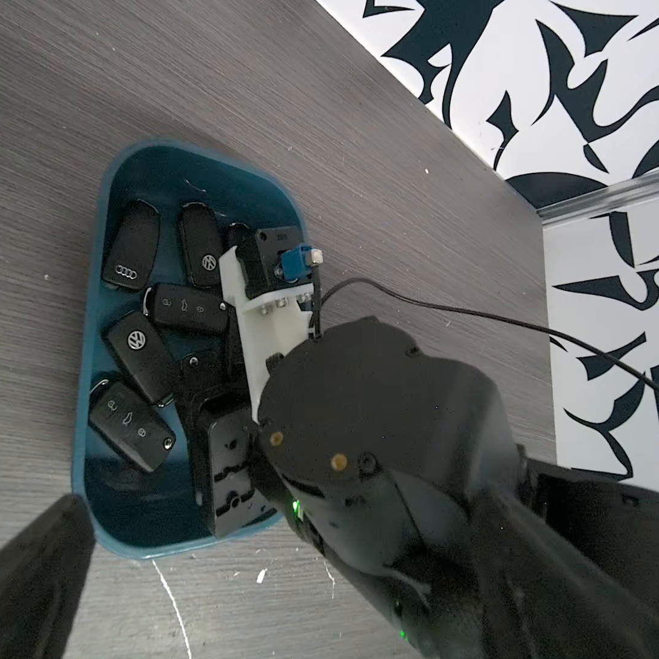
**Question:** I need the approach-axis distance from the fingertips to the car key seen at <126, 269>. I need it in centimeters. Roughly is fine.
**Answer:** 20 cm.

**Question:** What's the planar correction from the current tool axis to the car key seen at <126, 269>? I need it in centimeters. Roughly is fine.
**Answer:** Left by 11 cm, down by 3 cm.

